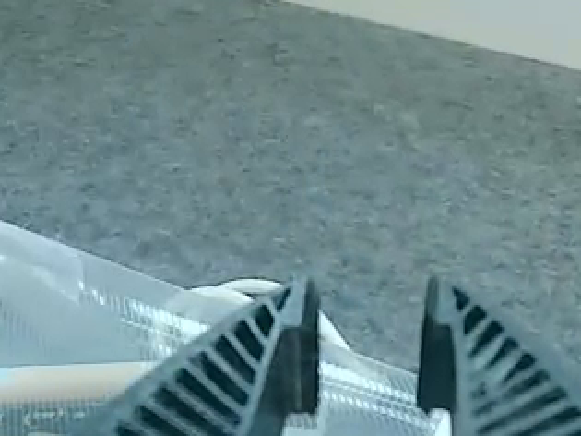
When point (410, 407) and point (486, 61) are compared by distance to the camera, the closer is point (410, 407).
Of point (557, 235) and point (297, 388), the shallower in depth is point (297, 388).
In this photo, of point (563, 172) and point (47, 355), the one closer to the camera is point (47, 355).
The range from the camera to point (318, 202) is 0.371 meters.
Between point (47, 355) and point (297, 388), the distance is 0.204 meters.
